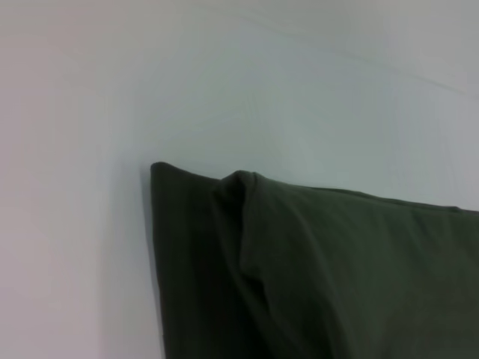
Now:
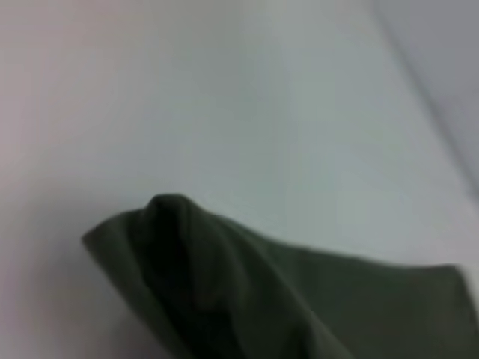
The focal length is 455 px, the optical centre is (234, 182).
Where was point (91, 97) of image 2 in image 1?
[184, 73]
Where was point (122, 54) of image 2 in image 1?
[210, 25]
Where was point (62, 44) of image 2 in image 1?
[153, 20]
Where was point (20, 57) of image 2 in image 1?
[115, 38]
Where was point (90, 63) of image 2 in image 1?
[180, 37]
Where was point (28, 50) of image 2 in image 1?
[122, 29]
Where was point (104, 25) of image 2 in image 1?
out of view
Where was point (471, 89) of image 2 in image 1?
out of view
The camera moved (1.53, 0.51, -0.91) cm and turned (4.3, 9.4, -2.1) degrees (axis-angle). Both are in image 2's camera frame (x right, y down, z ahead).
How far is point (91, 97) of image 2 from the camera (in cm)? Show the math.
Same point in image 1: (184, 73)
Lens distortion: small
Corrected for the turn = (184, 73) rotated by (-4.3, -9.4, 2.1) degrees = (111, 103)
Parallax in x = 111 − 91 = 20 px
Pixels from centre = 111 − 234 = -123 px
Depth = (focal length × move right − pixels from centre × move ahead) ÷ parallax = (455 × 1.53 − (-123) × (-0.91)) ÷ 20 = (696.15 − 111.93) ÷ 20 = 584.22 ÷ 20 = 29.2 cm
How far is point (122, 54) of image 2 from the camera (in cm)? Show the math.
Same point in image 1: (210, 25)
Lens distortion: small
Corrected for the turn = (210, 25) rotated by (-4.3, -9.4, 2.1) degrees = (140, 57)
Parallax in x = 140 − 122 = 18 px
Pixels from centre = 140 − 234 = -94 px
Depth = (focal length × move right − pixels from centre × move ahead) ÷ parallax = (455 × 1.53 − (-94) × (-0.91)) ÷ 18 = (696.15 − 85.54) ÷ 18 = 610.61 ÷ 18 = 33.9 cm
